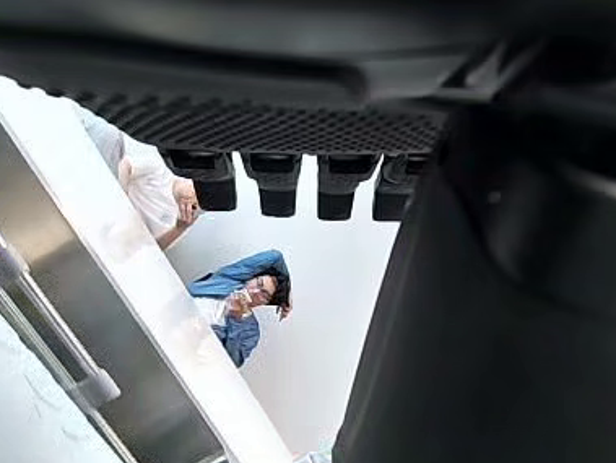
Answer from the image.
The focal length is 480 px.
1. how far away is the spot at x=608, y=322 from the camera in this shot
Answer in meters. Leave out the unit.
0.044
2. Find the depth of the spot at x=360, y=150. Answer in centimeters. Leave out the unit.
8.3
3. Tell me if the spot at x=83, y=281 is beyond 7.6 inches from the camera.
Yes
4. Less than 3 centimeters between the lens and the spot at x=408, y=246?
No
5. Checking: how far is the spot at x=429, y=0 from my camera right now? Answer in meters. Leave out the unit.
0.043
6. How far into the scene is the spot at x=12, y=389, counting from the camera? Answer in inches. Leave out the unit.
6.9
